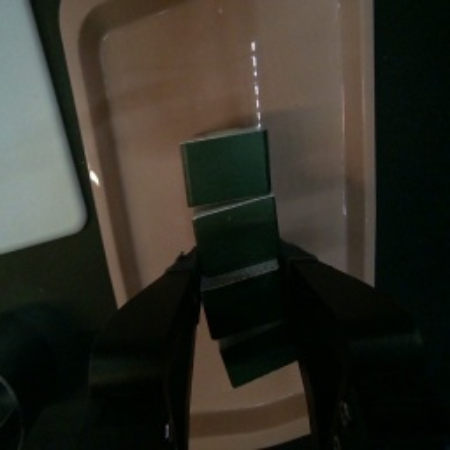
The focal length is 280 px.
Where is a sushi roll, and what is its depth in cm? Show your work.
Position in the image: (231, 194)
Endpoints: (185, 173), (267, 163)
Span in the image = √((267 - 185)² + (173 - 163)²) = 83 px
Actual span ≈ 3.3 cm
Depth = focal length · actual span / span in the image = 280 · 3.3 / 83 = 11.1 cm
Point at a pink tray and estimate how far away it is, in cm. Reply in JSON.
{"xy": [152, 106], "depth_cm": 15.0}
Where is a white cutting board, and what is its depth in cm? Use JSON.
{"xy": [36, 141], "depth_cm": 14.9}
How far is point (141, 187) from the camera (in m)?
0.159
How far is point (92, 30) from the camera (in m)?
0.139
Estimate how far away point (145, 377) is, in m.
0.070
